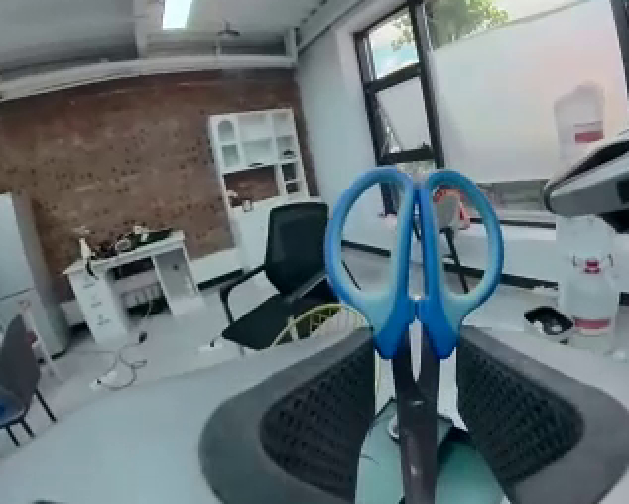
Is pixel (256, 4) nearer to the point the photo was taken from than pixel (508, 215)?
no
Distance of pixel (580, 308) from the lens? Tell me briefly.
It's 1.14 m away.
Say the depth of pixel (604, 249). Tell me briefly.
Pixel (604, 249) sits about 1.12 m away.
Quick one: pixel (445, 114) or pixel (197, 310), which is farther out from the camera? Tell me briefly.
pixel (197, 310)
